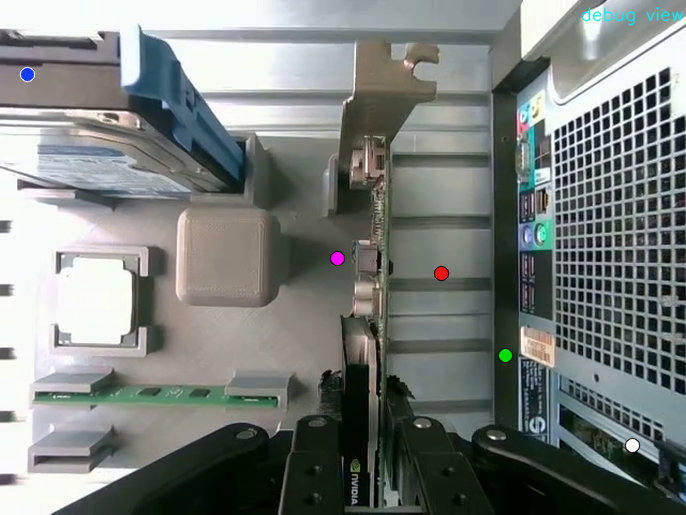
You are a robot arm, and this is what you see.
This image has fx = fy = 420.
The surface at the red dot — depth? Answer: 10.8 in.
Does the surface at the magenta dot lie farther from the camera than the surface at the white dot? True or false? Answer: True.
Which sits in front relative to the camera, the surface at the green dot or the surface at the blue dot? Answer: The surface at the blue dot.
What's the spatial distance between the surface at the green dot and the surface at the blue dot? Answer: 10.2 in.
